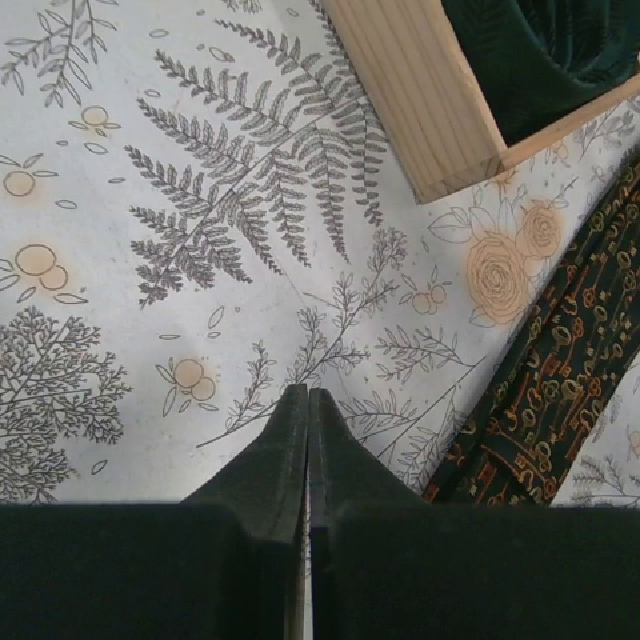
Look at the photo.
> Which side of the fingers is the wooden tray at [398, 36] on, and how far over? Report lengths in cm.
right: 3.1
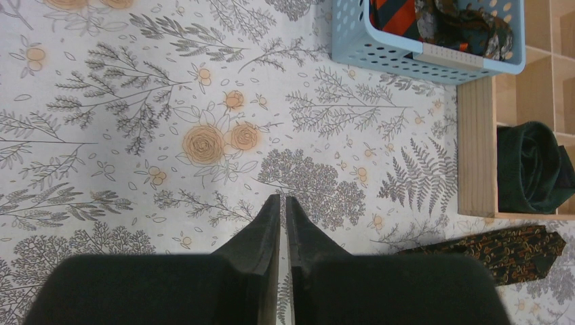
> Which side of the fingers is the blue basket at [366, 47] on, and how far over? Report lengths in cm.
right: 8.0
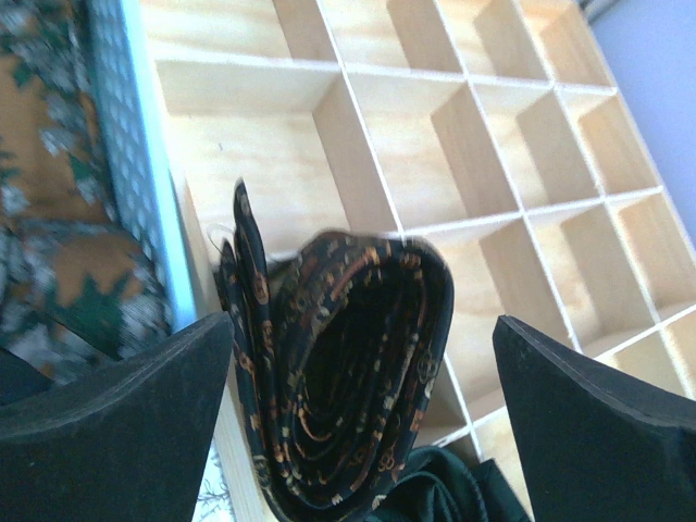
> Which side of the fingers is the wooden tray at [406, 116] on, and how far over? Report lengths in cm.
right: 2.7
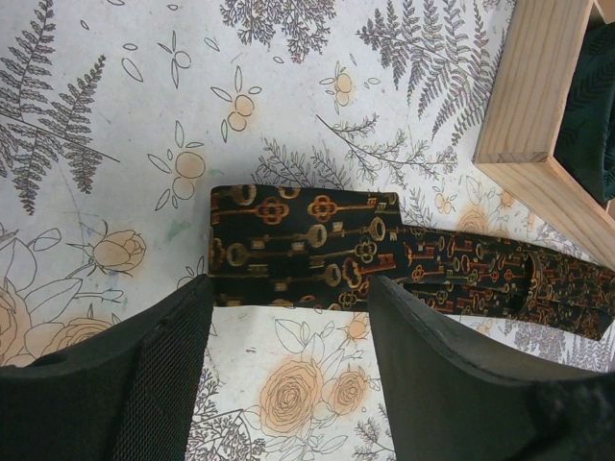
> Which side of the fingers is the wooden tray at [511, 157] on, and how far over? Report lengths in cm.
right: 14.1
